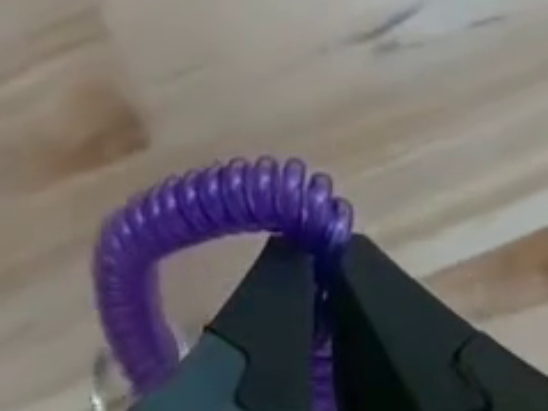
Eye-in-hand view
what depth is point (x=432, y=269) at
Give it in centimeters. 16.5 centimeters
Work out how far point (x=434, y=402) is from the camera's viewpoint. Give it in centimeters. 6.4 centimeters
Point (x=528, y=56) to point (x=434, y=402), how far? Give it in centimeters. 11.4 centimeters
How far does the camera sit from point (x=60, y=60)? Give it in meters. 0.140 meters
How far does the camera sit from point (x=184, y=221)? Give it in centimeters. 11.1 centimeters
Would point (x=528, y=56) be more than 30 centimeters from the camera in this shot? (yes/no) no
